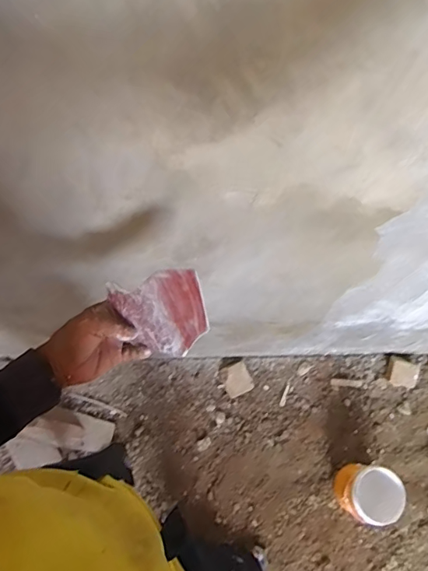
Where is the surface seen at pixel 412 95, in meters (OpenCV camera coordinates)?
(0.177, -0.170, 0.408)

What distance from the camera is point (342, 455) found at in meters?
1.465

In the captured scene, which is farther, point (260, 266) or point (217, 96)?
point (260, 266)

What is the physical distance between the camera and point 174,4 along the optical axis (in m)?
0.314

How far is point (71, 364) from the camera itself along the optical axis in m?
0.551

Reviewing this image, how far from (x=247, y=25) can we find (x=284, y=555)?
1428 mm

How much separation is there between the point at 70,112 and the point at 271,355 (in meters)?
1.206

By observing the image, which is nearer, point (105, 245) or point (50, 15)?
point (50, 15)

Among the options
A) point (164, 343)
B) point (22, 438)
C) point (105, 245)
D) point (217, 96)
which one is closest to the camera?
point (217, 96)

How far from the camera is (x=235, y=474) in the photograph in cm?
140.3

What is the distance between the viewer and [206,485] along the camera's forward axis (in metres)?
1.379

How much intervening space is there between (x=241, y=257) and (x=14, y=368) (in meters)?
0.371

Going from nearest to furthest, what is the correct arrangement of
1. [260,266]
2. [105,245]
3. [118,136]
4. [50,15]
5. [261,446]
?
[50,15]
[118,136]
[105,245]
[260,266]
[261,446]

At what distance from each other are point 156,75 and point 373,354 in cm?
137.6

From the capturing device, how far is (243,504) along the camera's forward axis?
1.375 meters

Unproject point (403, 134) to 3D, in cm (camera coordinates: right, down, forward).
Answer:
(19.1, -15.2, 45.9)

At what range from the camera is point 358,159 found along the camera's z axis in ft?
1.626

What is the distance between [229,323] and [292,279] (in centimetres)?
29.3

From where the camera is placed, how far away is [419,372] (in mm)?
1544

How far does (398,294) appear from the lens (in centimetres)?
93.5

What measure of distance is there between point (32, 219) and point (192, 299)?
244 mm

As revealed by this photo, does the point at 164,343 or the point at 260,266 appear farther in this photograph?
the point at 260,266

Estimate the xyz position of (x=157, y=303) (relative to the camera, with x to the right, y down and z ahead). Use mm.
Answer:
(-68, 22, 551)
